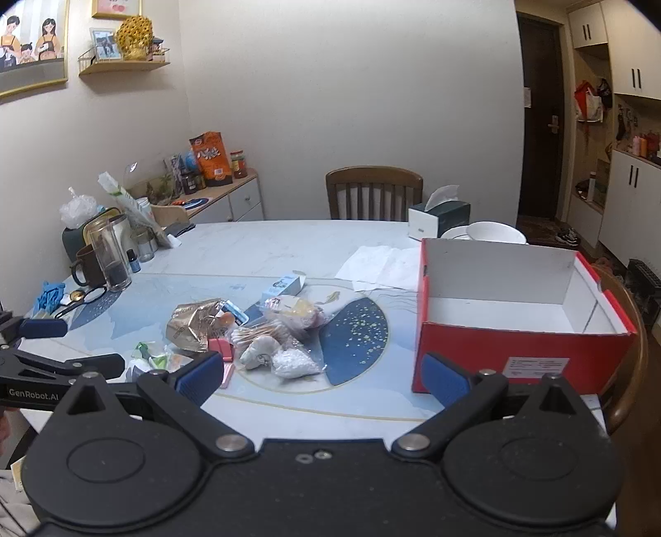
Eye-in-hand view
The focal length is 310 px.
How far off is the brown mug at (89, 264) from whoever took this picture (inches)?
Estimated at 24.4 in.
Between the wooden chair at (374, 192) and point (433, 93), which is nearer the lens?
Point (433, 93).
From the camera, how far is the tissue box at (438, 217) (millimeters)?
Roughly 610 mm.
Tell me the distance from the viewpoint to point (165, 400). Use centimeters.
Estimated at 7.1 cm.
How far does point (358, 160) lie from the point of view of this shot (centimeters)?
I'd say 131.1 cm.
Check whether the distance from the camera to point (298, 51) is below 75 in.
yes
